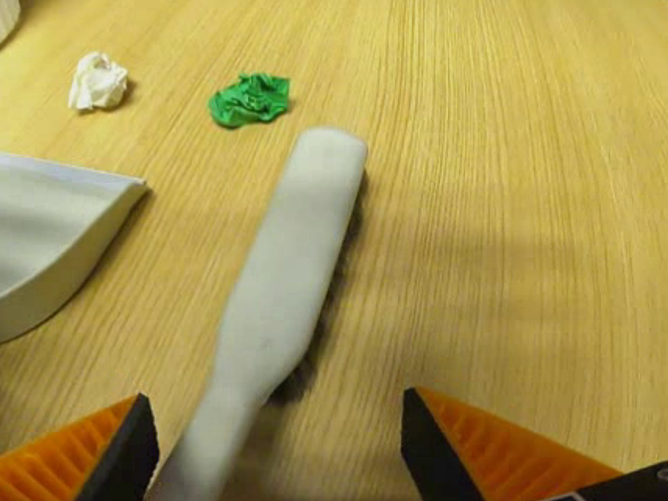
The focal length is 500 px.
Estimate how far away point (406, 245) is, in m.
0.234
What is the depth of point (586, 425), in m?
0.159
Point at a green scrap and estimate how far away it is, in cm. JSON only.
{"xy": [248, 102], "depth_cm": 29.5}
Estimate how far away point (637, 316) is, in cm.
18.8
